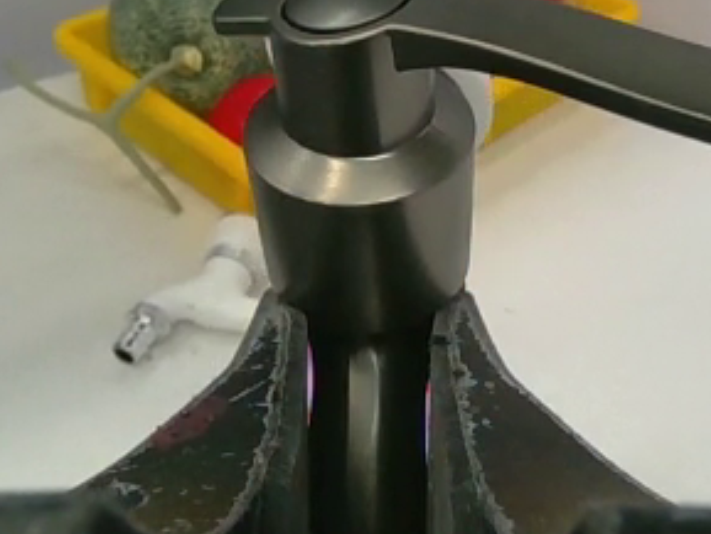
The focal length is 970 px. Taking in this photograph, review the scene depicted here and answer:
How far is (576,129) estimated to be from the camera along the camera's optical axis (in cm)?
70.2

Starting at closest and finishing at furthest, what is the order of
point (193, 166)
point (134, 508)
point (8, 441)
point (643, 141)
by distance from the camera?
point (134, 508), point (8, 441), point (193, 166), point (643, 141)

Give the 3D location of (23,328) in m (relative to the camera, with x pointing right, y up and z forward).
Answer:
(-0.176, -0.032, 0.524)

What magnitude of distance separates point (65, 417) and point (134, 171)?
200 mm

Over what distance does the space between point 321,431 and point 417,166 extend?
33 millimetres

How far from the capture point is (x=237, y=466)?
85 mm

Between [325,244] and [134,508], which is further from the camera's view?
[325,244]

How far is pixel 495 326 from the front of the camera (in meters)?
0.546

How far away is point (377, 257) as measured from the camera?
119mm

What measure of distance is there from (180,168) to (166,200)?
0.078 ft

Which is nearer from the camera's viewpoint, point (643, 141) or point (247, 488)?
point (247, 488)

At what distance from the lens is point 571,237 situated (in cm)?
60.8

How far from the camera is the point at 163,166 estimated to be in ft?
2.078

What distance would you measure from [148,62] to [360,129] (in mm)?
516

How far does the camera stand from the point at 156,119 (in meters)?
0.586

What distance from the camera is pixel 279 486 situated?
83 millimetres

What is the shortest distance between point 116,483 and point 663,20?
0.787m

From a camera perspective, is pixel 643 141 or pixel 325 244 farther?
pixel 643 141

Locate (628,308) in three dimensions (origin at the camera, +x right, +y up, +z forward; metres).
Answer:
(0.160, -0.024, 0.562)

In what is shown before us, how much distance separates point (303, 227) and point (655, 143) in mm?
625

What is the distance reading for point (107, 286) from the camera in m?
0.551

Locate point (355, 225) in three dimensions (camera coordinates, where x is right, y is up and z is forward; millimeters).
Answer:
(0, 5, 114)

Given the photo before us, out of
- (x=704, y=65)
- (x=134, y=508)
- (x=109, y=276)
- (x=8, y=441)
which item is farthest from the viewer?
(x=109, y=276)
